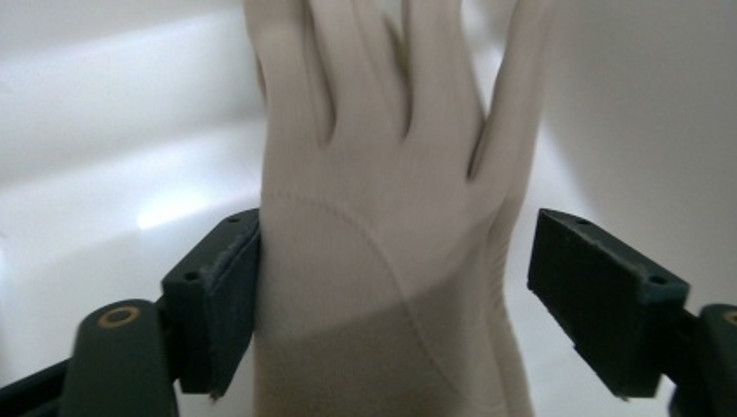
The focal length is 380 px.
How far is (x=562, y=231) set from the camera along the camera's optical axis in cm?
8.8

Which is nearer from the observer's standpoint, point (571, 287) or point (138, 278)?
point (571, 287)

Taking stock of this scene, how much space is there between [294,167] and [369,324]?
4.4cm

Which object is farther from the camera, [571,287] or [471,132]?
[471,132]

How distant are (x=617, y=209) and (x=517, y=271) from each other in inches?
2.35

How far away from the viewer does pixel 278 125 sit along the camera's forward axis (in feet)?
0.339

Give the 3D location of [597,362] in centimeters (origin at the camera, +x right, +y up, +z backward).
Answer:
(4.7, -3.1, -7.7)

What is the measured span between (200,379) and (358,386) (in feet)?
0.120

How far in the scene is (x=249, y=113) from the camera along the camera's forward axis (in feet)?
0.506

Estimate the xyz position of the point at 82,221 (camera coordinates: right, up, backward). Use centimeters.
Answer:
(-10.5, -0.5, -13.8)

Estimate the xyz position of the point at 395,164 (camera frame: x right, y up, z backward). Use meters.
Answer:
(0.008, 0.013, -0.108)

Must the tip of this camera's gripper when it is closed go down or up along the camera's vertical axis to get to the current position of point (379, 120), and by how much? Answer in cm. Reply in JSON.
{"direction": "up", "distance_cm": 3.4}

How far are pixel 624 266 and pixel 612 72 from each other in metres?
0.142

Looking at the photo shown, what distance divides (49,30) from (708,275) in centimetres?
29.1

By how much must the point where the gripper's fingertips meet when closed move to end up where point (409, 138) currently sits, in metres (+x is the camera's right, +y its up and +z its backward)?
(0.003, 0.029, 0.000)

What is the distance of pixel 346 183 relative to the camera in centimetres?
10.0

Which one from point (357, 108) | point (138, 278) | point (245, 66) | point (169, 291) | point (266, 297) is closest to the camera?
point (169, 291)

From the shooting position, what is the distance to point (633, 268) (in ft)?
0.228

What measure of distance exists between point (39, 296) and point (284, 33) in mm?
123

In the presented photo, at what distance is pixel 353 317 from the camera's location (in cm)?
9.1

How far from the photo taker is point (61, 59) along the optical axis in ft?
0.494

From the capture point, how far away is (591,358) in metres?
0.078

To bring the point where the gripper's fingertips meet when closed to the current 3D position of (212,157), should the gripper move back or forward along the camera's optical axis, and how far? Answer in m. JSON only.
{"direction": "forward", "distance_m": 0.036}

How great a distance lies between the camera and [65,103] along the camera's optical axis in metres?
0.147

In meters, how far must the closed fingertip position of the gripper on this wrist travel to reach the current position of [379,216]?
0.017

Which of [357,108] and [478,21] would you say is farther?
[478,21]

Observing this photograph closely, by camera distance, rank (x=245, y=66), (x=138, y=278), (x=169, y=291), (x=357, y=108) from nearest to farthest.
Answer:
(x=169, y=291), (x=357, y=108), (x=138, y=278), (x=245, y=66)
